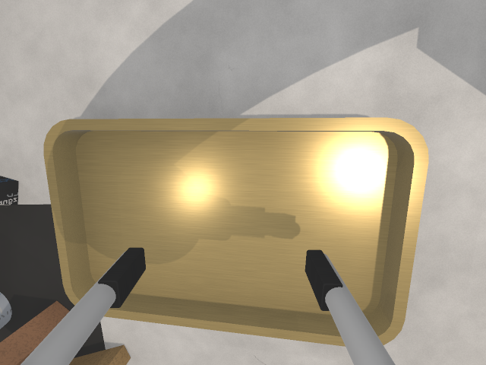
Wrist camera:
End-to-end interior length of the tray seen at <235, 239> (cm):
24.1 centimeters
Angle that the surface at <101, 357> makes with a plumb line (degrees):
0°
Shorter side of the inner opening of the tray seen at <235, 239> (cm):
14.1 centimeters
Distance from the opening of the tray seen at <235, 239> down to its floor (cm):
2.1 centimeters
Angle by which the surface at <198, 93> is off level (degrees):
0°
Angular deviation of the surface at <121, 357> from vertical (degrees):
0°
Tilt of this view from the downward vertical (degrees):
14°
